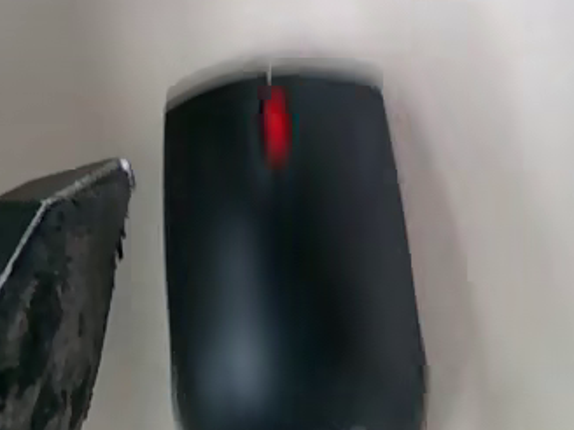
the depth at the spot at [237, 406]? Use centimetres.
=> 14.7 cm
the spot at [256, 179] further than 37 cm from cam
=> No
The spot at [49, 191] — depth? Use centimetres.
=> 7.8 cm
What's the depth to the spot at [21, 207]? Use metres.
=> 0.072 m
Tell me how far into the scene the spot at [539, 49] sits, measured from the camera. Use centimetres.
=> 18.4 cm
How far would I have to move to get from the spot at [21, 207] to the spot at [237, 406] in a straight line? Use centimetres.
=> 8.7 cm
